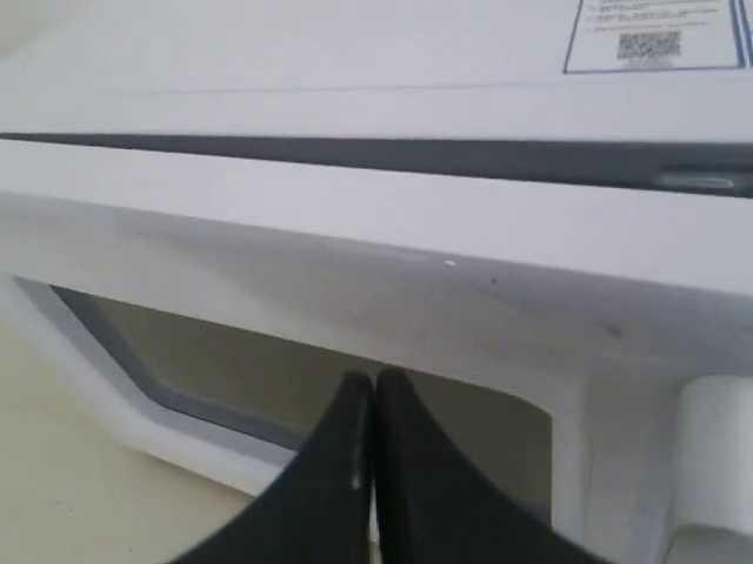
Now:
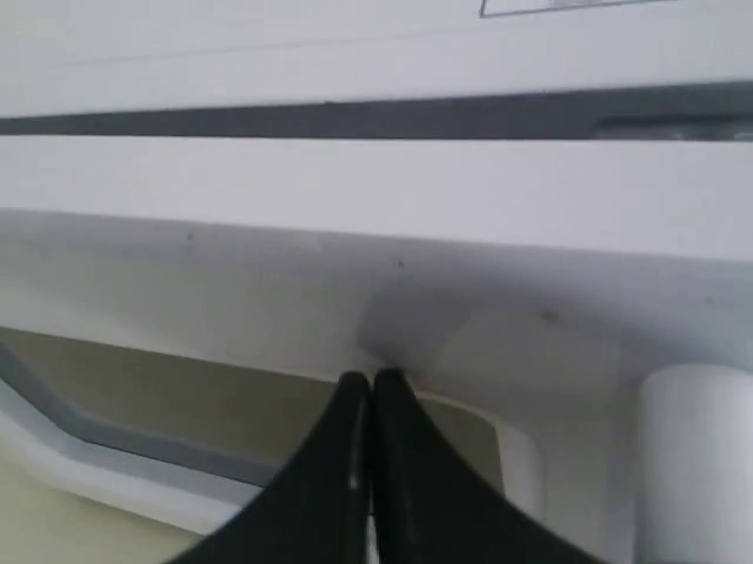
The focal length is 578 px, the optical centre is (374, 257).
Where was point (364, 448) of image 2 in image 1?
on the gripper
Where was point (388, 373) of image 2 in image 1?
on the gripper
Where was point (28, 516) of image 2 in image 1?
[108, 474]
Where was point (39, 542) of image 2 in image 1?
[118, 497]
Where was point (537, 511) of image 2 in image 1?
[583, 491]
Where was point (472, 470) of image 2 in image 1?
on the gripper
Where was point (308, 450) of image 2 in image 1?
on the gripper
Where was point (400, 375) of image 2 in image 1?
on the gripper
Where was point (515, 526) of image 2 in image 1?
on the gripper
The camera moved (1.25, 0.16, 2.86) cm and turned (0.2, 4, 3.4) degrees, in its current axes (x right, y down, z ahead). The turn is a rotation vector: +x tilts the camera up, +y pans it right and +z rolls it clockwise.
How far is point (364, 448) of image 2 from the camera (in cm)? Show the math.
In image 1: it moves with the camera, so can't triangulate
Estimated depth ≈ 9.2 cm
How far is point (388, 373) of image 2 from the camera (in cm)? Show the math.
In image 1: it moves with the camera, so can't triangulate
Estimated depth ≈ 11.4 cm
